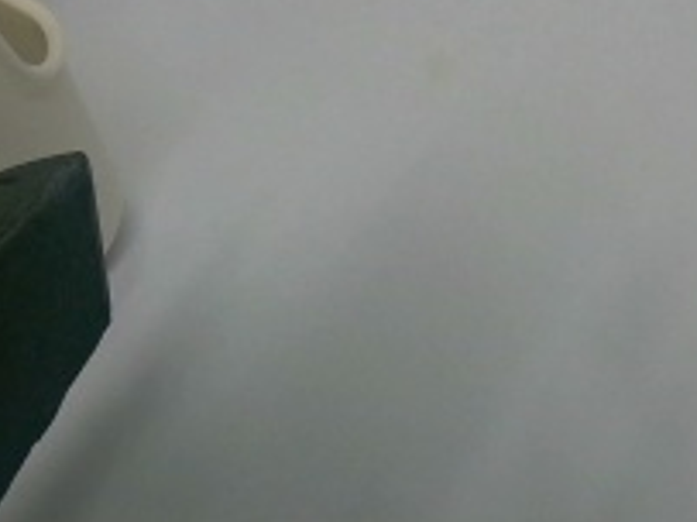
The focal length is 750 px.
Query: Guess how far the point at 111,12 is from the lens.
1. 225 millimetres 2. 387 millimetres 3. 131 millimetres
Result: 1
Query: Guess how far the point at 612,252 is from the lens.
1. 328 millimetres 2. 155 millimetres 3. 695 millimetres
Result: 2
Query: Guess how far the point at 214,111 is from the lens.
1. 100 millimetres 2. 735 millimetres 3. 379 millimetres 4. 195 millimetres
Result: 4
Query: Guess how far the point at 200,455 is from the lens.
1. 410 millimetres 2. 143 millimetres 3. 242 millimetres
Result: 2
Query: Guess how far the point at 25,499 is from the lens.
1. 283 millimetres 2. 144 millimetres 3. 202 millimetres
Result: 2
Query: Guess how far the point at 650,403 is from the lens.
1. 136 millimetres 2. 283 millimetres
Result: 1
